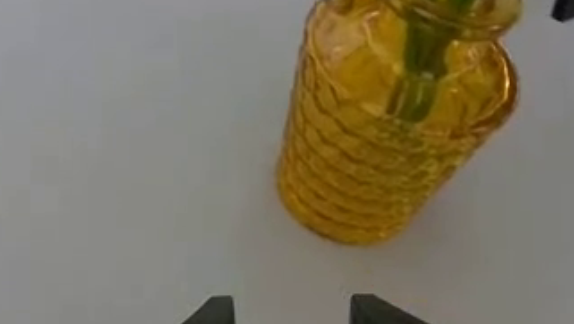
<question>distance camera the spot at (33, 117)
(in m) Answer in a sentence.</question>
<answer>The z-distance from the camera to the spot at (33, 117) is 0.238 metres.</answer>
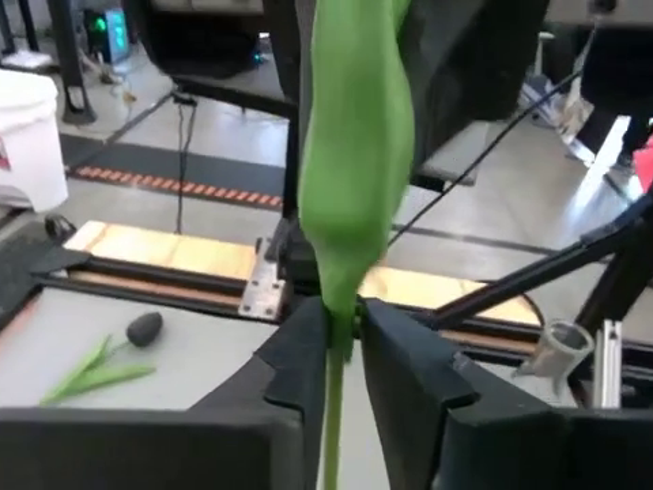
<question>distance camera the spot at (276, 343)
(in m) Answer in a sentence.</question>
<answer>The z-distance from the camera to the spot at (276, 343) is 0.080 metres.</answer>
